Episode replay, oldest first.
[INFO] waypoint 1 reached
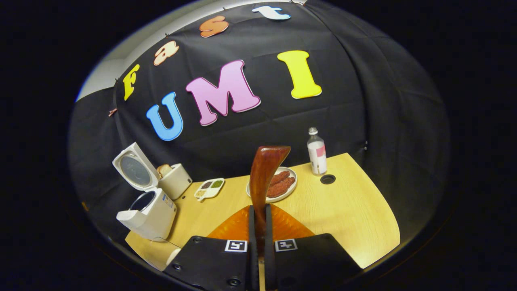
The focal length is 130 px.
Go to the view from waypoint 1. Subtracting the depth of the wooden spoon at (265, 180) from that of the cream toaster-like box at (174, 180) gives 49.6 cm.
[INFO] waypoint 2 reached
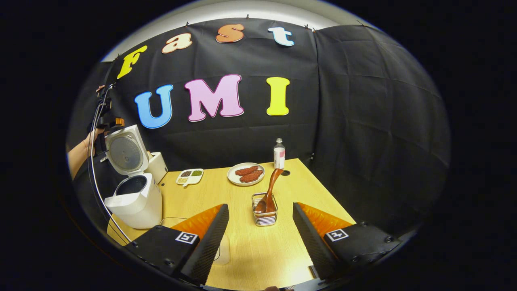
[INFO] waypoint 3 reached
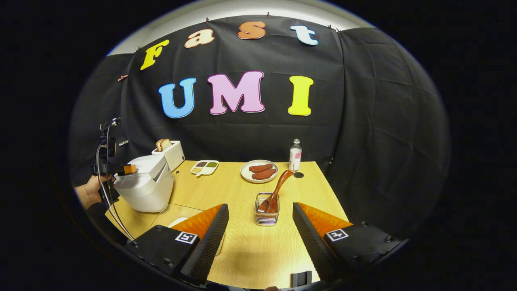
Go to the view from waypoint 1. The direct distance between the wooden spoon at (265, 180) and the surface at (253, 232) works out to 5.1 cm.
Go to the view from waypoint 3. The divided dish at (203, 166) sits 73.4 cm from the camera.
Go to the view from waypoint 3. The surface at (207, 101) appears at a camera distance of 75.4 cm.
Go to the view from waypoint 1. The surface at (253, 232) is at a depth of 8.2 cm.
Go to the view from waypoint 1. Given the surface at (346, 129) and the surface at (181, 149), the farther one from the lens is the surface at (181, 149).
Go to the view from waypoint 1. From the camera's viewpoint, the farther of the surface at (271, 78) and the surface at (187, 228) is the surface at (271, 78).
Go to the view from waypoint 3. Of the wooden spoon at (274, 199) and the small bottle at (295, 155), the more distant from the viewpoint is the small bottle.
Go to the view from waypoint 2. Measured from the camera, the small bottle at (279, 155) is 66.0 cm away.
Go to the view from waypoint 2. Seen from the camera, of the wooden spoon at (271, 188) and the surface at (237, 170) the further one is the surface at (237, 170).
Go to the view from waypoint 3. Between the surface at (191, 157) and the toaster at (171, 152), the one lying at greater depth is the surface at (191, 157).
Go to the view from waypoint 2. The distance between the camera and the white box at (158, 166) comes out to 61.0 cm.
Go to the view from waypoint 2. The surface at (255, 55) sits 65.5 cm from the camera.
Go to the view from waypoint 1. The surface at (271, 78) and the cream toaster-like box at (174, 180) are 79.9 cm apart.
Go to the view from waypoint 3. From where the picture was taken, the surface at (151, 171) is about 33.8 cm away.
